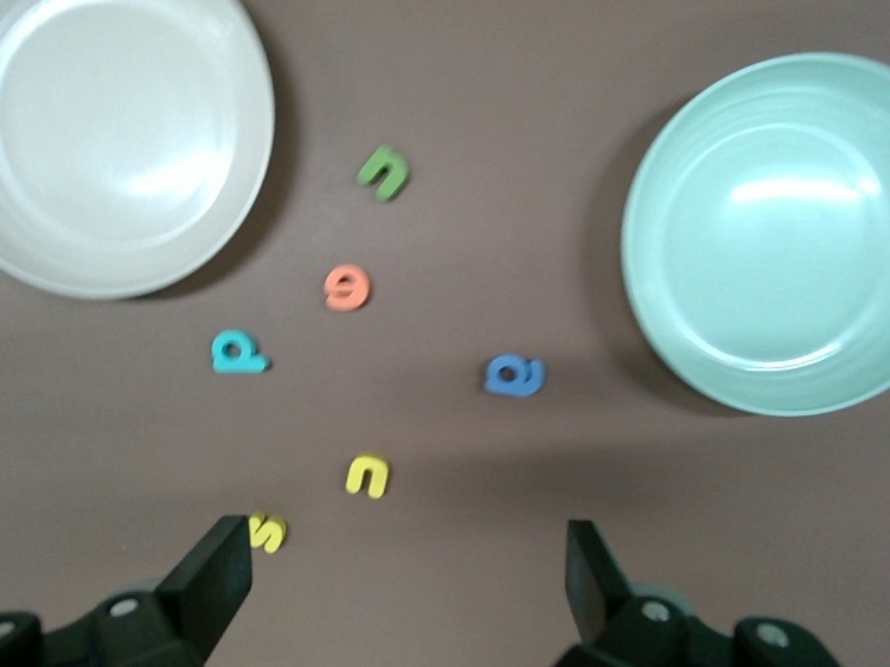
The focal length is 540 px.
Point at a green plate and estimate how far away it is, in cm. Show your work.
Pixel: (757, 229)
Opposite edges: (755, 64), (755, 413)
Apparent size = 413 - 64 = 349 px
Physical size ≈ 19.3 cm
Depth = focal length · physical size / apparent size = 540 · 19.3 / 349 = 29.9 cm
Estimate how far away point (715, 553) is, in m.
0.342
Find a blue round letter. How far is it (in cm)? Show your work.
Pixel: (515, 375)
Opposite edges: (485, 371), (544, 381)
Apparent size = √((544 - 485)² + (381 - 371)²) = 60 px
Physical size ≈ 3.6 cm
Depth = focal length · physical size / apparent size = 540 · 3.6 / 60 = 32.4 cm
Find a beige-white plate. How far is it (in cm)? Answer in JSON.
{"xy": [120, 141], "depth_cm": 31.3}
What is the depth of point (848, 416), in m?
0.333
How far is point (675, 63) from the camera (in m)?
0.313
